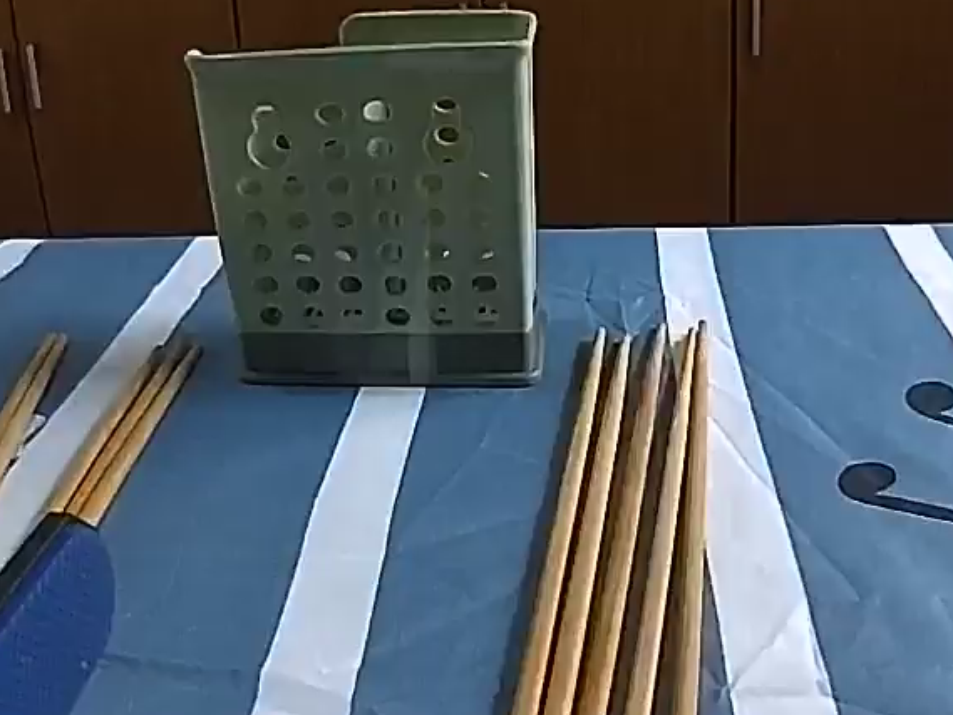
Edge to edge, the green perforated utensil holder at [374, 169] spans 13 centimeters.
The camera depth at the green perforated utensil holder at [374, 169] is 40 centimeters.
